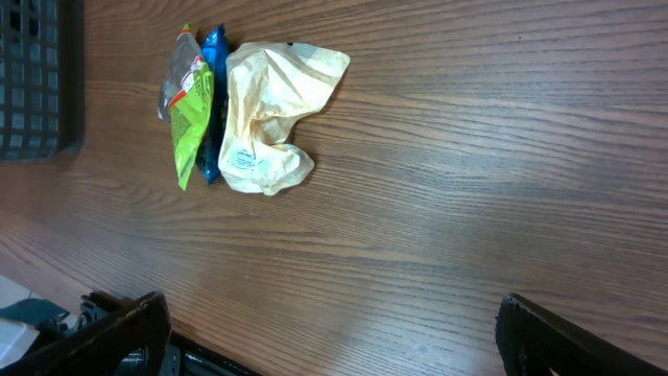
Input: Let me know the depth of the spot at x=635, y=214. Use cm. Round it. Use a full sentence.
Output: The spot at x=635, y=214 sits 27 centimeters from the camera.
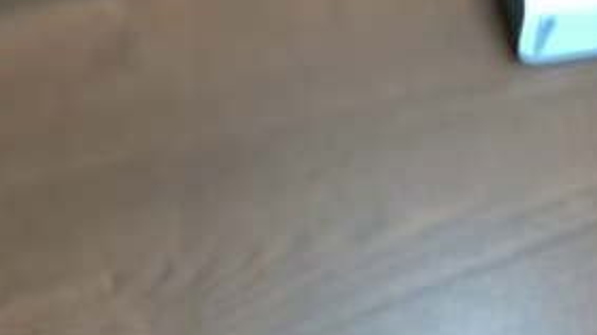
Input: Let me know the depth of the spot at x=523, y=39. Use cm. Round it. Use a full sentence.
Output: The spot at x=523, y=39 sits 49 centimeters from the camera.
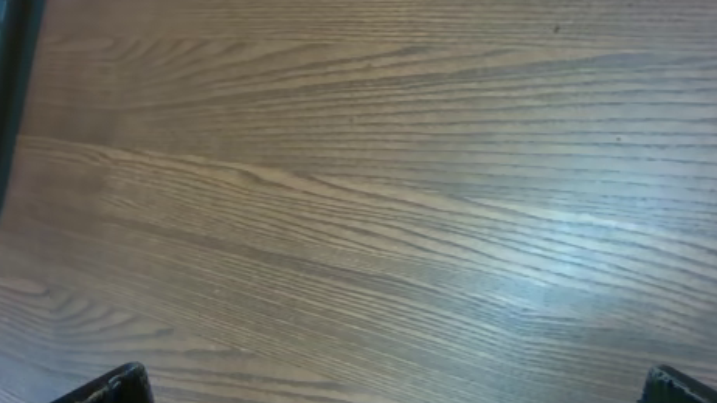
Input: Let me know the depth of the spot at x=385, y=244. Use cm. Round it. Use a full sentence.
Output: The spot at x=385, y=244 sits 40 centimeters from the camera.
